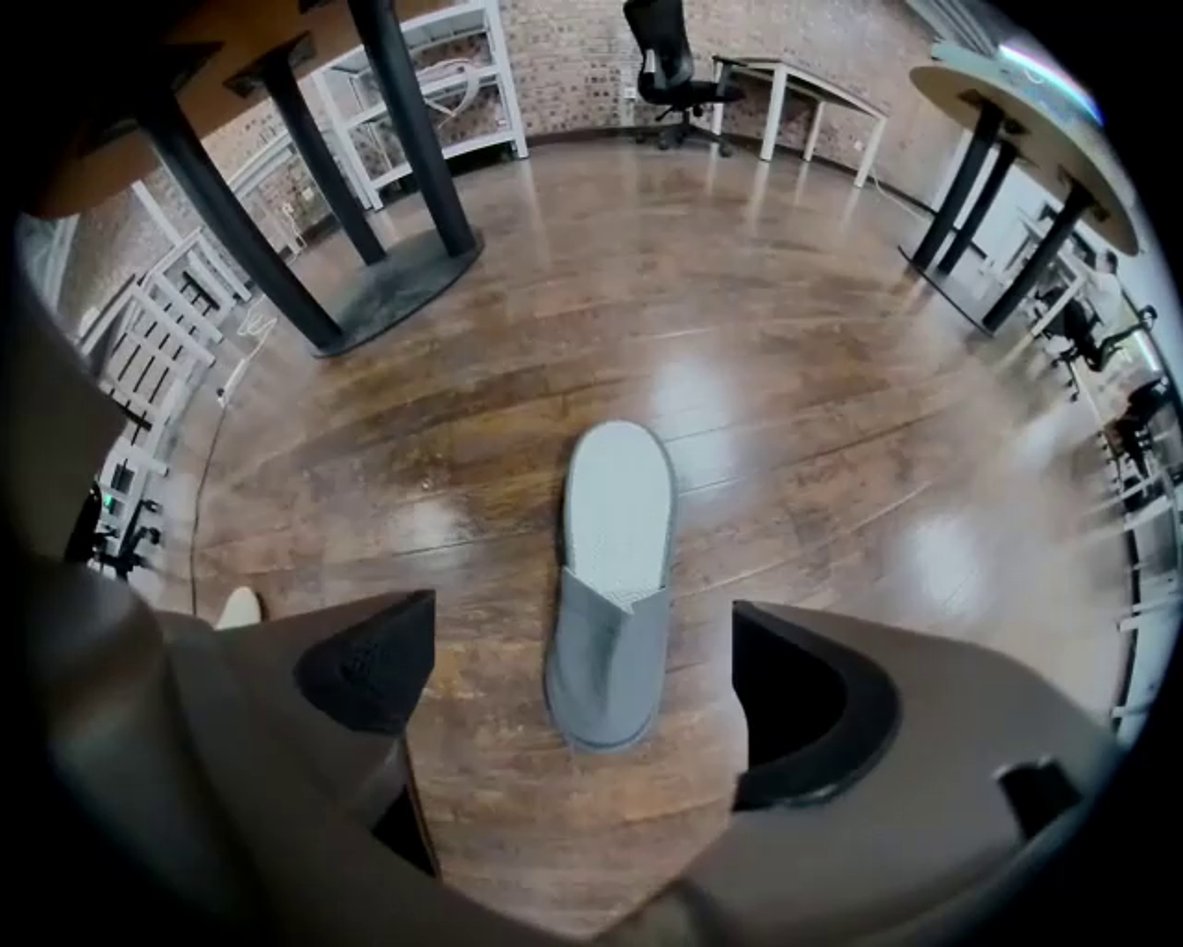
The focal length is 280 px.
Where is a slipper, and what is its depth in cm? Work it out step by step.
Location: (612, 581)
Endpoints: (561, 579), (667, 591)
Apparent size = √((667 − 561)² + (591 − 579)²) = 107 px
Physical size ≈ 10.1 cm
Depth = focal length × physical size ÷ apparent size = 280 × 10.1 ÷ 107 = 26.4 cm
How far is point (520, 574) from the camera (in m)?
0.30
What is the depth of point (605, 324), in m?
0.43
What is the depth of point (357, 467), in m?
0.38
